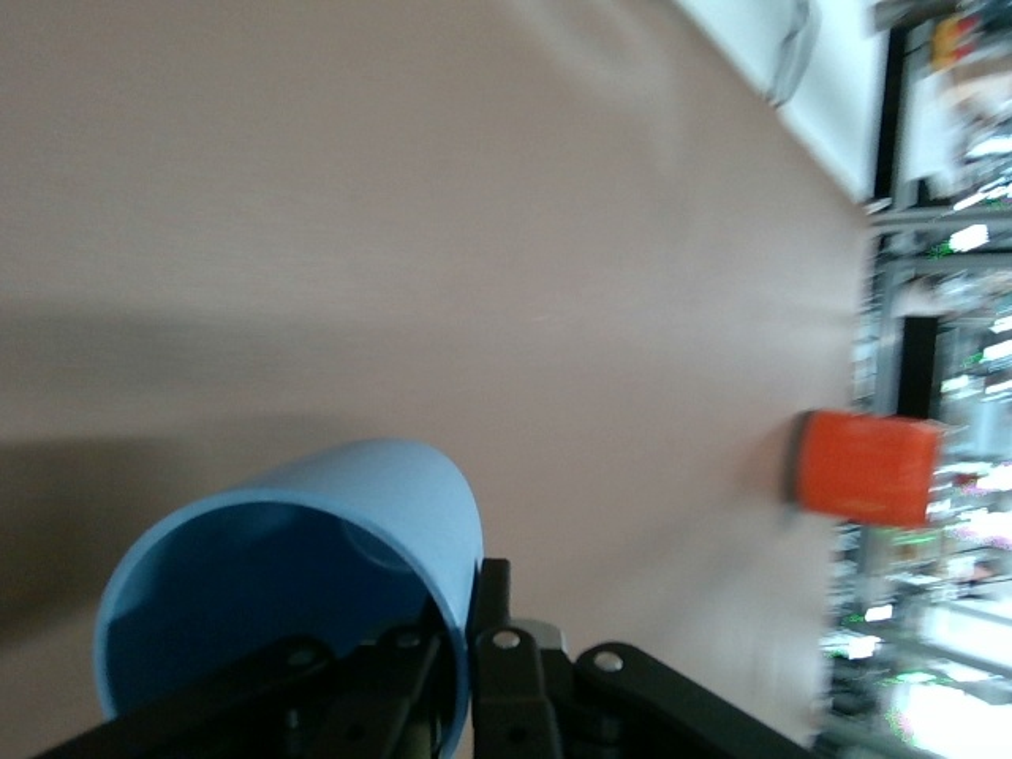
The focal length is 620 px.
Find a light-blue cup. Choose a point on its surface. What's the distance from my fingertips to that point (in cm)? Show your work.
Where the fingertips would meet: at (472, 618), depth ≈ 16.4 cm
Light-blue cup: at (332, 549), depth ≈ 21.2 cm
Forward = object depth - fingertip depth = 21.2 - 16.4 = 4.8 cm
Right of the fingertips ≈ -5.1 cm
Down from the fingertips ≈ -0.6 cm
Straight-line distance = √(forward² + right² + down²) = √(4.8² + (-5.1)² + (-0.6)²) = 7.0 cm
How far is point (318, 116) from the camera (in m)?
0.288
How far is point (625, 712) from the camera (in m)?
0.101
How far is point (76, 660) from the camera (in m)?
0.229
